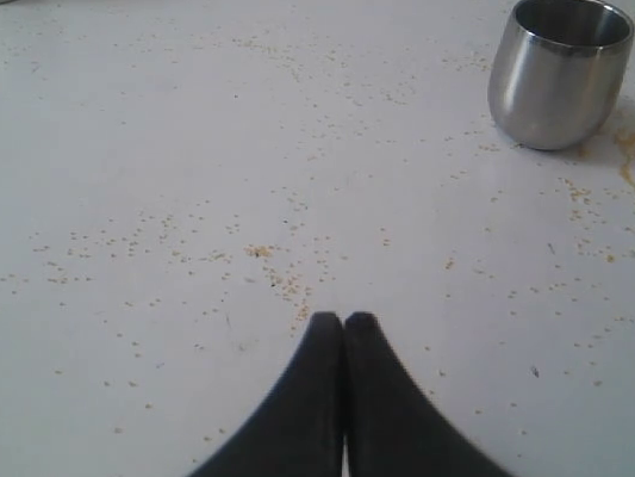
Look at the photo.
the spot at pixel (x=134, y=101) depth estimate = 41 centimeters.
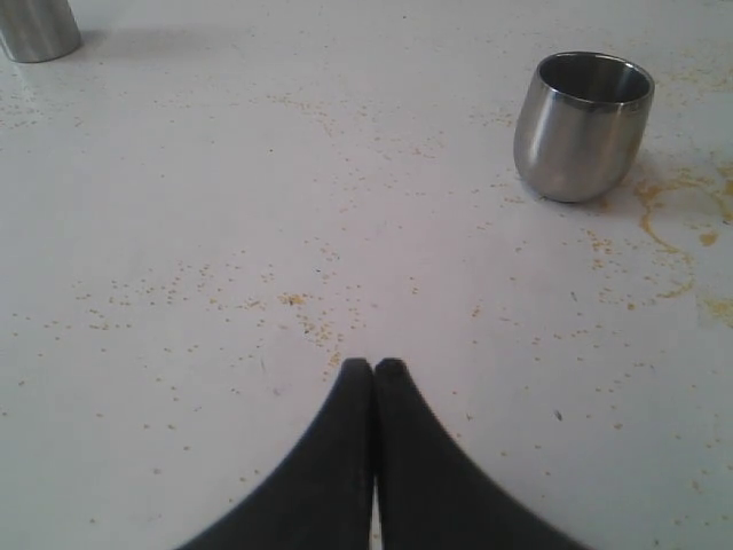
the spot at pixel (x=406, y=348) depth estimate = 28 centimeters.
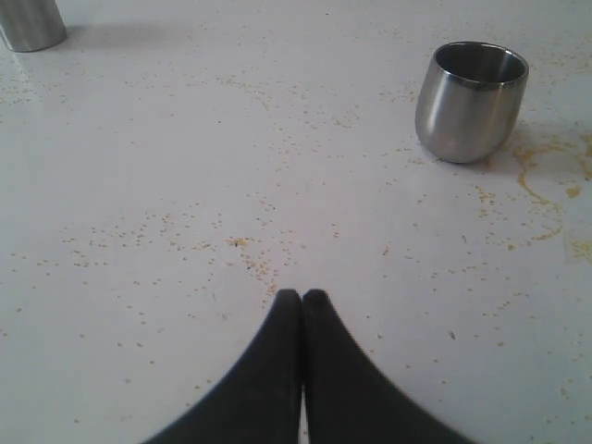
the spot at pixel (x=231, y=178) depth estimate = 35 centimeters.
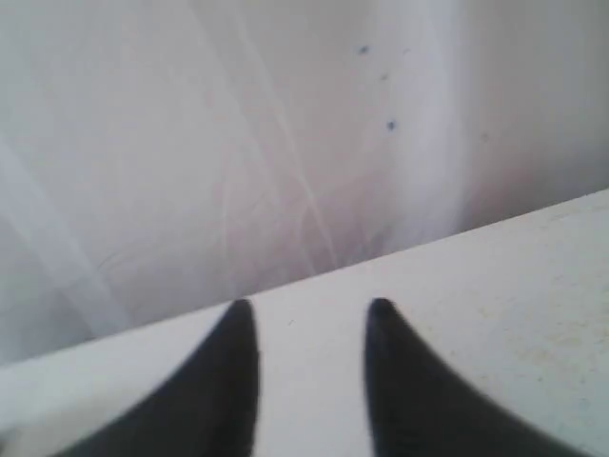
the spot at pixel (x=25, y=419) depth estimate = 53 centimeters.
